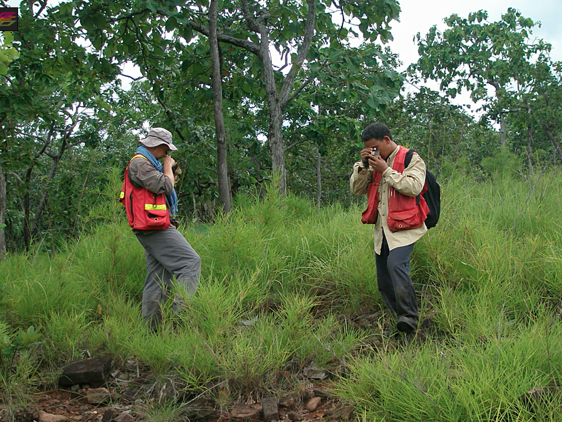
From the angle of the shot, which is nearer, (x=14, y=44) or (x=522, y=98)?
(x=14, y=44)

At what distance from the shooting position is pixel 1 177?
614 centimetres

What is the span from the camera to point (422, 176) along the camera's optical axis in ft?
12.2

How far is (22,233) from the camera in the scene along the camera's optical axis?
1131 cm

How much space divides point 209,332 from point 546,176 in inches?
214

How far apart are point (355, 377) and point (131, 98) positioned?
33.8ft

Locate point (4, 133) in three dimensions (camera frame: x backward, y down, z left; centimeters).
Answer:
(-749, -118, 420)

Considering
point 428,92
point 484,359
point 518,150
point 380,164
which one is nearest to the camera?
point 484,359

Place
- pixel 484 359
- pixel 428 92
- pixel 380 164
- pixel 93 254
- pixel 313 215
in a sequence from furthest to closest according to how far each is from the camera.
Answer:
pixel 428 92 > pixel 313 215 > pixel 93 254 > pixel 380 164 > pixel 484 359

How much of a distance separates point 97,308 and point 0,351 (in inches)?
48.7

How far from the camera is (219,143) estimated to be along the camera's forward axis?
20.6 ft

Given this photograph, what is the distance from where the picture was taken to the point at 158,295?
4493mm

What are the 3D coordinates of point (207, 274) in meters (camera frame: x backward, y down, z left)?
(-4.98, 0.64, 0.74)

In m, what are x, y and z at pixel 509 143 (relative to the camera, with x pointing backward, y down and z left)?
(-15.82, -2.18, -7.39)

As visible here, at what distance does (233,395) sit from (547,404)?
193cm

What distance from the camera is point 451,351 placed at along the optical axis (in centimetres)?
323

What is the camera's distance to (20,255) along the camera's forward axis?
5.62 metres

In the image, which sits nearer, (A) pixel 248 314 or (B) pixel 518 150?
(A) pixel 248 314

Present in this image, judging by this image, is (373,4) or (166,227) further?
(373,4)

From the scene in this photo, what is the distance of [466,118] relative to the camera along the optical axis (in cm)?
1240

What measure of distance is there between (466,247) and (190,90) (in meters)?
4.81

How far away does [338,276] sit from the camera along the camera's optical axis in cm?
482

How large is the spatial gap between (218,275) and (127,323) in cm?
105
